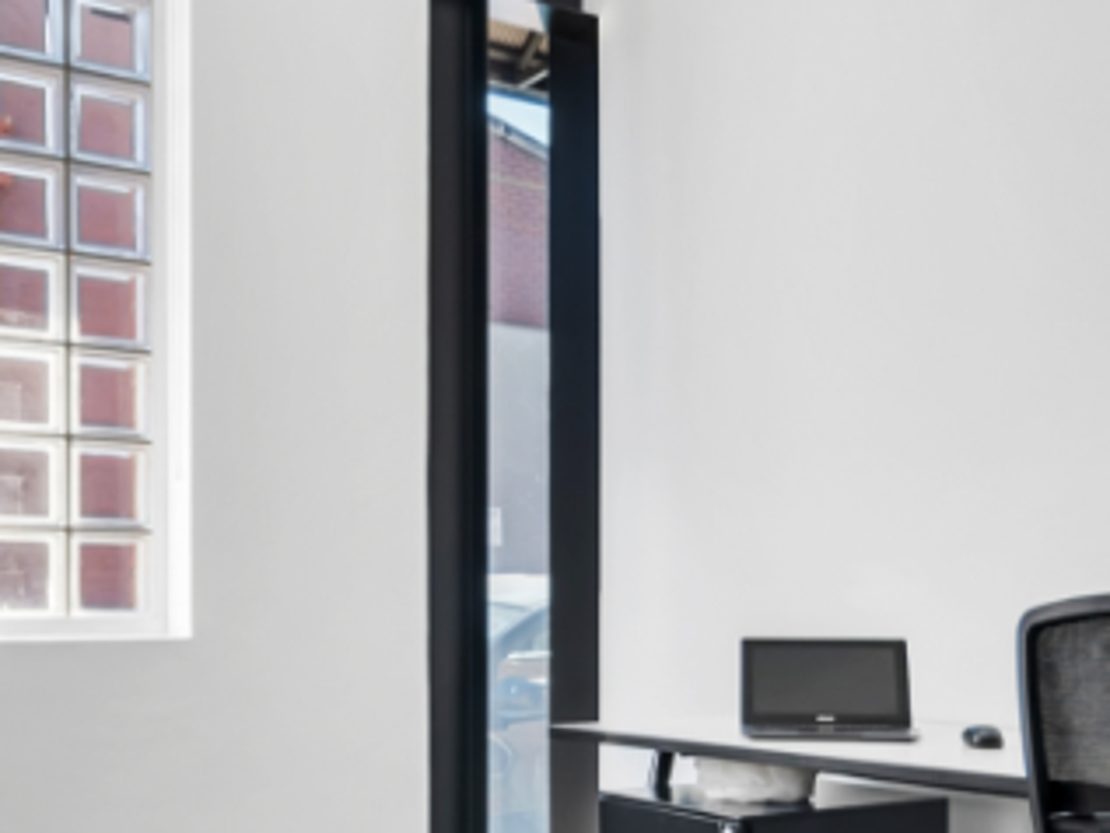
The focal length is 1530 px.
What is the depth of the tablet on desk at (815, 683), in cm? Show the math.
Edges: (740, 691), (909, 691)
Actual size ≈ 31.4 cm
Size in the image = 909 - 740 = 169 px
Depth = focal length × actual size / size in the image = 1530 × 31.4 / 169 = 284.3 cm
